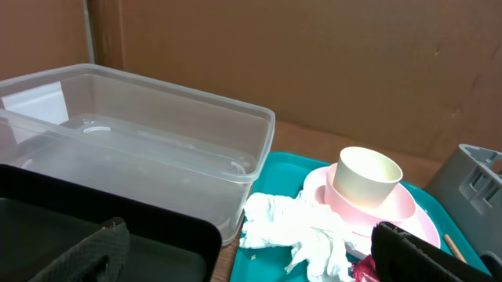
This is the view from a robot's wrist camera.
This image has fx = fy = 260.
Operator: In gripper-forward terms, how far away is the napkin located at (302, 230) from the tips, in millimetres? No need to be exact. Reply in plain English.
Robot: Around 130mm to go.
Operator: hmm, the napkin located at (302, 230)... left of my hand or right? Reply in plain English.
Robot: From what I can see, right.
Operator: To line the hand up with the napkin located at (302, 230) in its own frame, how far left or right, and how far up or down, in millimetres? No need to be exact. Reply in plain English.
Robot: Shift 54mm right and 131mm down.
